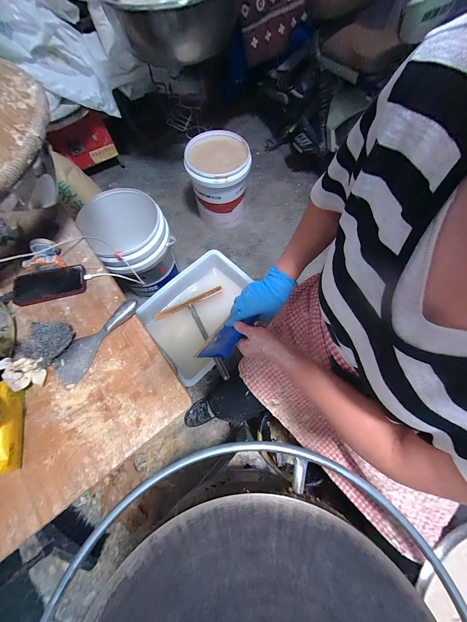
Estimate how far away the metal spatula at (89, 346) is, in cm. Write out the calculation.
Edge pixels: (134, 300), (58, 380)
Actual span ≈ 24.0 cm
Span in the image = √((134 - 58)² + (380 - 300)²) = 110 px
Focal length ≈ 220 px
Depth = focal length · actual span / span in the image = 220 · 24.0 / 110 = 48.0 cm
